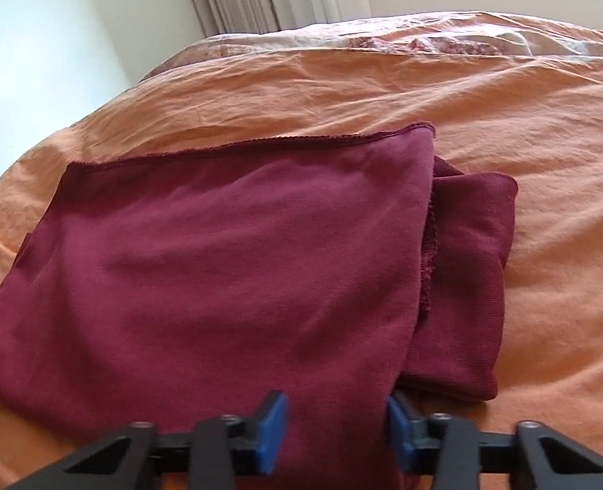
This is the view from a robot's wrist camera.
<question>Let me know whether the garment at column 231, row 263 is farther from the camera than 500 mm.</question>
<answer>no</answer>
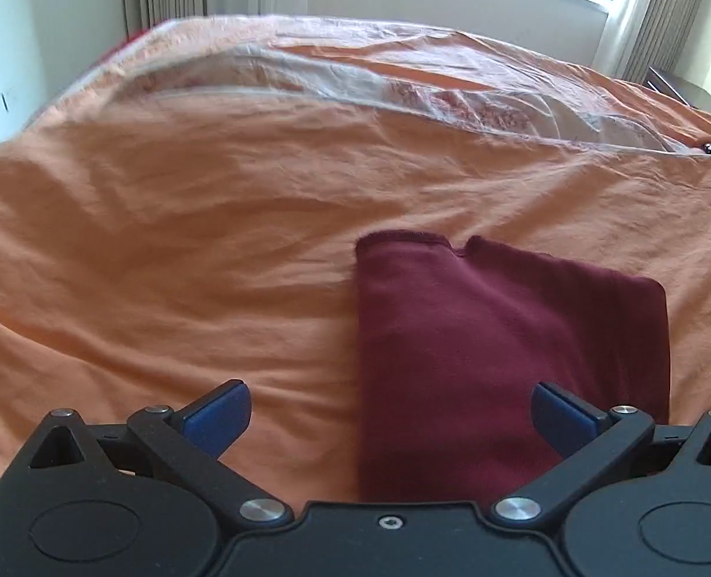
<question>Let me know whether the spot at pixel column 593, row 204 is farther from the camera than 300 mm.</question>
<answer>yes</answer>
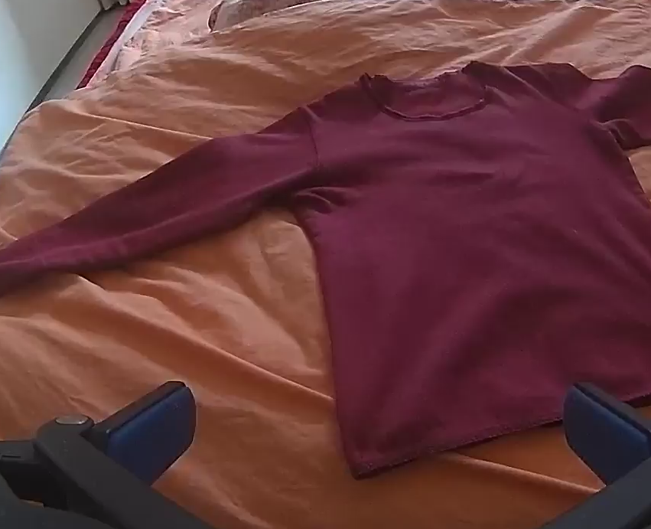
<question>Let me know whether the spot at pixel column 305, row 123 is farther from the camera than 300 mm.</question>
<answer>yes</answer>
